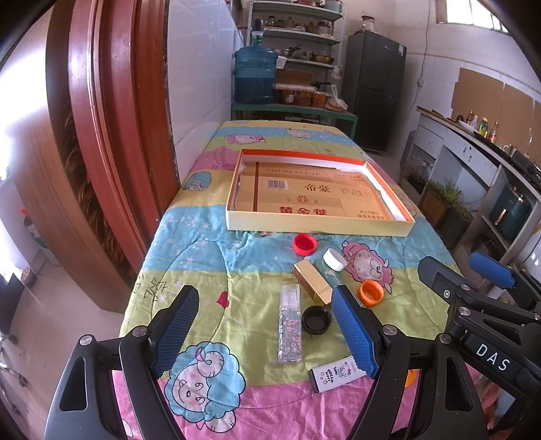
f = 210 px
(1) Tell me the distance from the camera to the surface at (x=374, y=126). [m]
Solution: 1.976 metres
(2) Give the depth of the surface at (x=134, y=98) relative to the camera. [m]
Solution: 0.192 metres
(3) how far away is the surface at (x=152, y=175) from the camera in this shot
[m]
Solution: 0.281 metres
